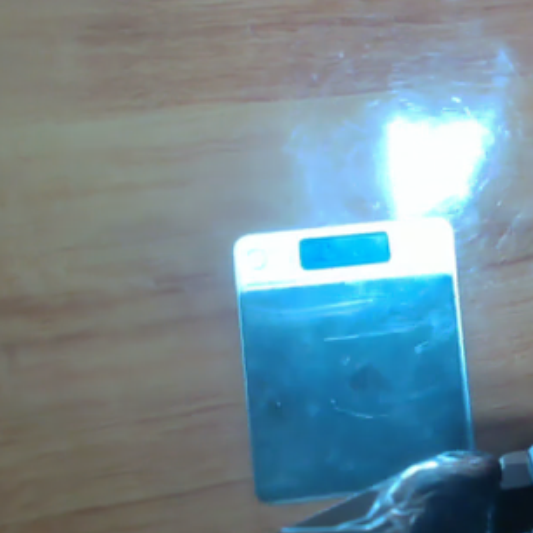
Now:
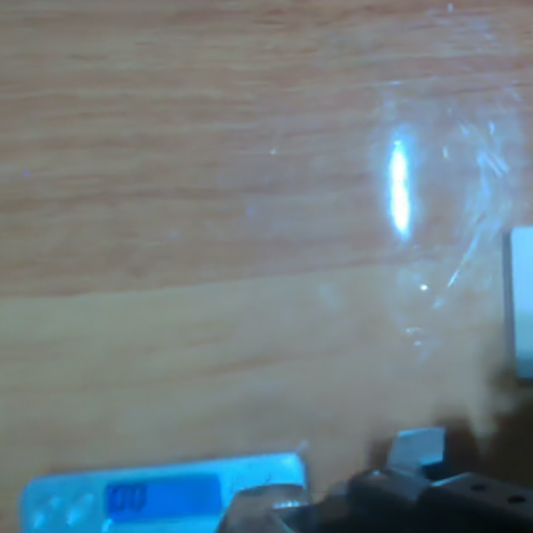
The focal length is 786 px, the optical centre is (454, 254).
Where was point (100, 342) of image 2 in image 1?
[284, 138]
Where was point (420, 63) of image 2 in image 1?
out of view
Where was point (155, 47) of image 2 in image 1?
out of view
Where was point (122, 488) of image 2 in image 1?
[310, 245]
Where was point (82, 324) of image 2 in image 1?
[270, 124]
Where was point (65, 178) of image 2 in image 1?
[254, 9]
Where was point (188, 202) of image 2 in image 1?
[352, 29]
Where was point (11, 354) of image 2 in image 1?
[214, 147]
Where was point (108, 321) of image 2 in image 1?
[291, 122]
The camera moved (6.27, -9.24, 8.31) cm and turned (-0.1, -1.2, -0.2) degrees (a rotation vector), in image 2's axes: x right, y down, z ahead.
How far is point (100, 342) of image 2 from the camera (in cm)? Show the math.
In image 1: (284, 138)
Lens distortion: small
Without the rotation = (284, 138) rotated by (0.1, 1.2, 0.2) degrees = (302, 137)
Parallax in y = 137 − 342 = -205 px
Pixels from centre = 137 − 254 = -117 px
Depth = (focal length × move down − pixels from centre × move ahead) ÷ parallax = (786 × (-9.24) − (-117) × 8.31) ÷ (-205) = (-7262.64 − (-972.27)) ÷ (-205) = -6290.37 ÷ (-205) = 30.7 cm
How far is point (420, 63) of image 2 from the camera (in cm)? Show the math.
In image 1: out of view, so can't triangulate
Depth by eye ≈ 31.4 cm
